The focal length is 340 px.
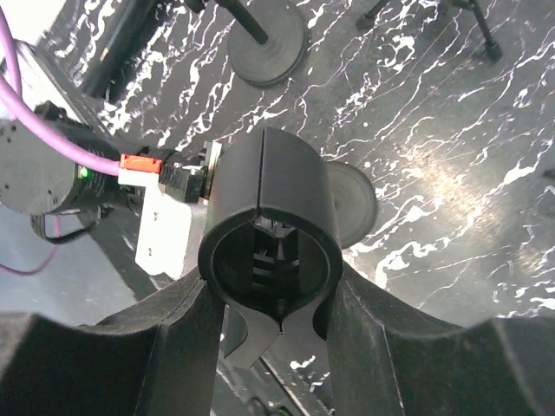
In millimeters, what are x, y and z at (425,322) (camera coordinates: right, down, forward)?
(31, 23, 71)

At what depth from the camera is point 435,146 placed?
0.385 m

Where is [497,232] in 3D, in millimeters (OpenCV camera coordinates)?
(237, 23, 364)

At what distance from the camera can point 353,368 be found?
87mm

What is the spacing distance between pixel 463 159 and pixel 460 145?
0.055 ft

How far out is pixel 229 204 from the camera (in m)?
0.095

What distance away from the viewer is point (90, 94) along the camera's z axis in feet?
1.840

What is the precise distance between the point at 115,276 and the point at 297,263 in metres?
0.544

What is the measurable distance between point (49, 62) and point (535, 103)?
768 mm

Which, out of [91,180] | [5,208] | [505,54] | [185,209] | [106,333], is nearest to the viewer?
[106,333]

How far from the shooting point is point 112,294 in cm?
58.3

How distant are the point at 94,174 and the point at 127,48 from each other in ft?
1.454

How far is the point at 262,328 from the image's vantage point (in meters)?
0.126

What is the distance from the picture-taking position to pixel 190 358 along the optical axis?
0.085m

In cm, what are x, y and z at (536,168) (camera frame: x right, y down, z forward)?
(26.8, -4.5, 34.9)

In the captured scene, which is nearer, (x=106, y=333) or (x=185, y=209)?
(x=106, y=333)

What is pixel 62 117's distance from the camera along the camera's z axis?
28.0 centimetres

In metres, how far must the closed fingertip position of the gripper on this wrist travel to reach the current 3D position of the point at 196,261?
0.054

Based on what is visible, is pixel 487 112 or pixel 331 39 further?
pixel 331 39

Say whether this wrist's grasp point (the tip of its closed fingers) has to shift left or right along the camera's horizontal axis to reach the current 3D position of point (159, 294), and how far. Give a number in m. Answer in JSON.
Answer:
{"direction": "left", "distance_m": 0.031}

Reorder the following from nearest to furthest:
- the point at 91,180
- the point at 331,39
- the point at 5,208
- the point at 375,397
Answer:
the point at 375,397 → the point at 91,180 → the point at 331,39 → the point at 5,208

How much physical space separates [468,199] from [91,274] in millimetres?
602

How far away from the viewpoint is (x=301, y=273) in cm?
12.1

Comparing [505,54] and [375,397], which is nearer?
[375,397]

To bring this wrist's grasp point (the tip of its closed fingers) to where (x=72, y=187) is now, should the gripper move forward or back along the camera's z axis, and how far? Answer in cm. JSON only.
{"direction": "forward", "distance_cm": 4.0}

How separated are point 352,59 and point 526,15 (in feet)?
0.590

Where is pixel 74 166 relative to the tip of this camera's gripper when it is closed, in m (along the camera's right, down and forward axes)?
(-0.111, -0.044, 0.037)
